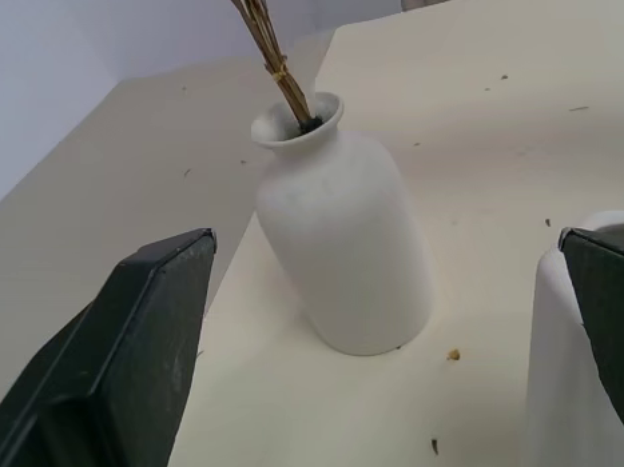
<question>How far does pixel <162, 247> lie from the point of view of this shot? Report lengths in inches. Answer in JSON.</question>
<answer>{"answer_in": 3.5}</answer>
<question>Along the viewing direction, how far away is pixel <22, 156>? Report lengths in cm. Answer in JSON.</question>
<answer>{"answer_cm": 72.1}</answer>
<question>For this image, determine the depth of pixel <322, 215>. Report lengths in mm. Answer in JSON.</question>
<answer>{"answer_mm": 262}</answer>
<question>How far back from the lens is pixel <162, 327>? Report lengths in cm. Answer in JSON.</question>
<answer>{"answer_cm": 7.7}</answer>
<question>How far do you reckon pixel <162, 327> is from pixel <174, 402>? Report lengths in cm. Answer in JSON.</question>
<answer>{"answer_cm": 1.3}</answer>
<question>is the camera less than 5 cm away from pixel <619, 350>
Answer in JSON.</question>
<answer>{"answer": false}</answer>
